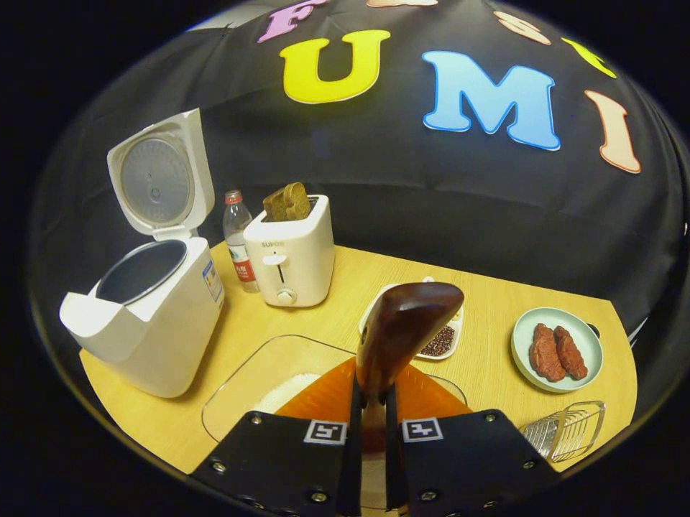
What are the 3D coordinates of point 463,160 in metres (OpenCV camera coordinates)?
(0.268, -0.262, 0.438)

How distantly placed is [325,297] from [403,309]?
361mm

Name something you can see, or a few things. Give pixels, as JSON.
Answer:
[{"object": "glass rice dish", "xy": [248, 381]}]

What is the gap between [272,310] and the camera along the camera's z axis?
0.40 m

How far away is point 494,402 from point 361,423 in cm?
25.5

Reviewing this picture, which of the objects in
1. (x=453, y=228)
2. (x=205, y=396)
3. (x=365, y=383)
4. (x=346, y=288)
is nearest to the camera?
(x=365, y=383)

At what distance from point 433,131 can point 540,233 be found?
0.39 meters

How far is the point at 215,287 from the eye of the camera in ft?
1.12

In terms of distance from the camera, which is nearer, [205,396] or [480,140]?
[205,396]

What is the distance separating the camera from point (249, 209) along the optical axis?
0.70 m

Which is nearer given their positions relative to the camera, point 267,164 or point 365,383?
point 365,383

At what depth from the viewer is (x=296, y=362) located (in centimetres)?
29.4

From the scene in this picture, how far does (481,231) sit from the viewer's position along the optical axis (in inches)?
19.35

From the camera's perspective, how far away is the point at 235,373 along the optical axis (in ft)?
0.90

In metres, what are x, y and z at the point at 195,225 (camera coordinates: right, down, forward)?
(-0.251, -0.062, 0.322)

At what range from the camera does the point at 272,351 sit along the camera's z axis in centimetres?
31.2

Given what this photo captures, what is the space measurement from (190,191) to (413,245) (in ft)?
1.72

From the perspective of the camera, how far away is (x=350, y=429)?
0.212 feet
